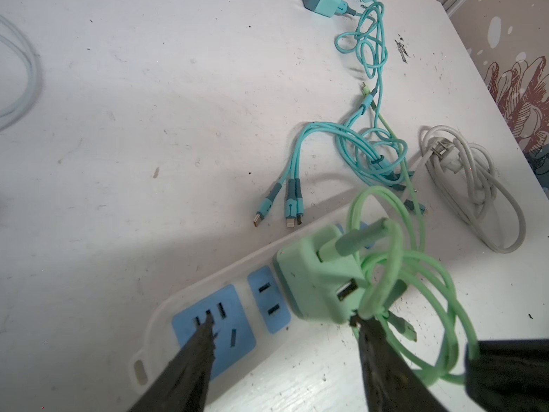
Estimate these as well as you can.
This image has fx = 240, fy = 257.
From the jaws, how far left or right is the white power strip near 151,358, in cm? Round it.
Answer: Approximately 7 cm left.
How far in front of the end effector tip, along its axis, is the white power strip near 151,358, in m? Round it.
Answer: Around 0.02 m forward.
